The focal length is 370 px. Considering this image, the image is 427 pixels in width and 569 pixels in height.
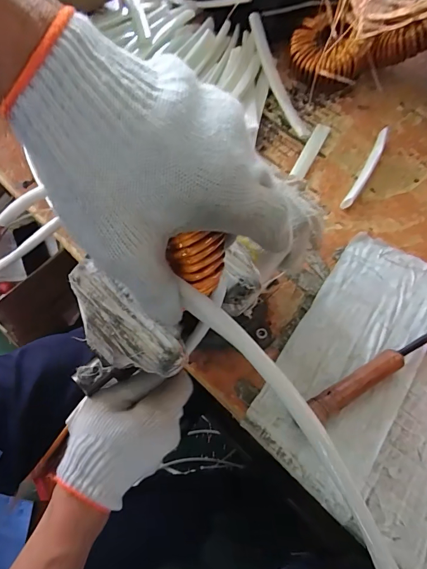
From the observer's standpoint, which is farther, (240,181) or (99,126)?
(240,181)

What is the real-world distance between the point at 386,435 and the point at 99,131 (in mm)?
357

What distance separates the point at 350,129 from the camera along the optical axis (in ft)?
2.02

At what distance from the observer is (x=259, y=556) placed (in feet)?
3.01

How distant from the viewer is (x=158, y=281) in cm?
20.3

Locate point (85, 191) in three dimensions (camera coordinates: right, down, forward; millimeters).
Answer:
(-59, -39, 170)

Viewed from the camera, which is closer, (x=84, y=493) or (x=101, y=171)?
(x=101, y=171)

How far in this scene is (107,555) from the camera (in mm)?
838

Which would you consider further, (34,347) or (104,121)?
(34,347)

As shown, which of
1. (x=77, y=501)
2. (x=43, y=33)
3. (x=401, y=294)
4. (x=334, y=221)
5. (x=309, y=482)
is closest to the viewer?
(x=43, y=33)

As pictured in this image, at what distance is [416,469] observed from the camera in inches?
13.86

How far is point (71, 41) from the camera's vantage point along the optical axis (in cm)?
16.4

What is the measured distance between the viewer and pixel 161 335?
0.25 metres

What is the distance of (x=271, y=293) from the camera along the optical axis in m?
0.43

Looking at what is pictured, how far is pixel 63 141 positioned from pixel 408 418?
0.38m

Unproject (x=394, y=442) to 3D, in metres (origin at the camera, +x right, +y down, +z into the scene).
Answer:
(0.166, 0.155, 0.364)

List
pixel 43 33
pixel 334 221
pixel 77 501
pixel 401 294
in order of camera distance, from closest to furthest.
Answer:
pixel 43 33 → pixel 77 501 → pixel 401 294 → pixel 334 221

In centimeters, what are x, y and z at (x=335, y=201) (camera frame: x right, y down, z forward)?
(14.0, -9.1, 53.1)

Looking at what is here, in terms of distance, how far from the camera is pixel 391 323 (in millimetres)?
437

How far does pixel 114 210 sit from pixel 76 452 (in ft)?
0.63

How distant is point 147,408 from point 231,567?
0.93 meters

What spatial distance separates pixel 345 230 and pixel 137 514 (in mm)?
869

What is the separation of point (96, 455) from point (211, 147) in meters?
0.22
